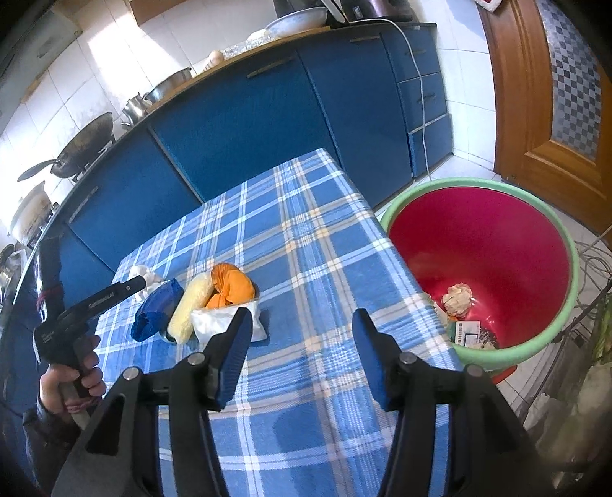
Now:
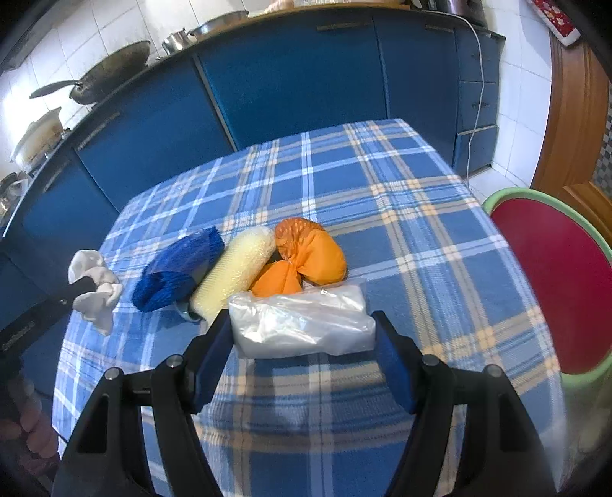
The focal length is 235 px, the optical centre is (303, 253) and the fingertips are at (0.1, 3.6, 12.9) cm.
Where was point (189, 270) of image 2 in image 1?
[162, 309]
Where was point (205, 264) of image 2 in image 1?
[172, 304]
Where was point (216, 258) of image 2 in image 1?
[179, 299]
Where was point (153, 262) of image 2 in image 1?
[140, 308]
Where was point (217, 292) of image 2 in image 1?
[182, 321]
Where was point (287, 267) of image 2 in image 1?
[219, 297]
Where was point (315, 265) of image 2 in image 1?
[232, 294]
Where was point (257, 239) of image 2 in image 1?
[200, 282]
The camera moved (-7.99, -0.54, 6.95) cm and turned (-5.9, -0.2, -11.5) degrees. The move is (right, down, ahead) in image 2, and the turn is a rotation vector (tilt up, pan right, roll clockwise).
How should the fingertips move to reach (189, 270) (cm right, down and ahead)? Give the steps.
In image 1: (162, 309)
Lens distortion: too large to triangulate
Estimated depth: about 15.2 cm
Right of the camera: about -8.0 cm
Down from the camera: about 1.2 cm
From the fingertips = (right, down, depth) - fingertips = (-8.0, 1.2, 15.2) - (0.1, 3.6, 12.9) = (-8.1, -2.4, 2.3) cm
Between the fingers? no
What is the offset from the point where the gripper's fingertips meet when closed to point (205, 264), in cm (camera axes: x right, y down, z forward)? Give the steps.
In image 1: (172, 304)
Lens distortion: too large to triangulate
Estimated depth: about 16.2 cm
Right of the camera: about -7.2 cm
Down from the camera: about 0.8 cm
From the fingertips = (right, down, depth) - fingertips = (-7.2, 0.8, 16.2) - (0.1, 3.6, 12.9) = (-7.3, -2.8, 3.3) cm
Between the fingers? no
